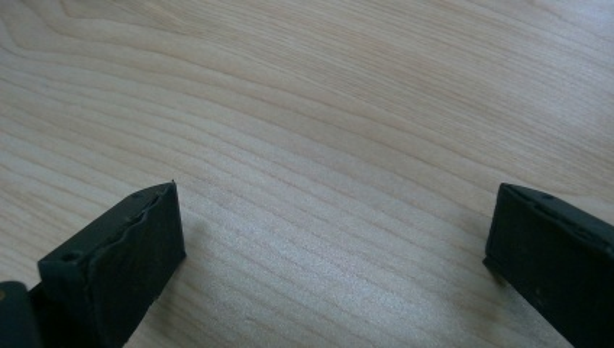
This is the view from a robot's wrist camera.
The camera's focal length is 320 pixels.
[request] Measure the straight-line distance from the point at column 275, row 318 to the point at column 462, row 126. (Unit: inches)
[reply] 3.6 inches
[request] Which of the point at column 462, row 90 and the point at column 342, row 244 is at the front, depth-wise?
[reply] the point at column 342, row 244
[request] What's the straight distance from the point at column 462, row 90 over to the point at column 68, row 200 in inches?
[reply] 5.8 inches
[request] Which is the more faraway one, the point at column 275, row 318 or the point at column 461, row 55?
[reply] the point at column 461, row 55
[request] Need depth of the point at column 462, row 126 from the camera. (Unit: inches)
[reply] 4.5 inches
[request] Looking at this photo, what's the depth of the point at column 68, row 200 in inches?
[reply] 4.1 inches
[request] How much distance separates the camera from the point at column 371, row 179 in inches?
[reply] 4.2 inches
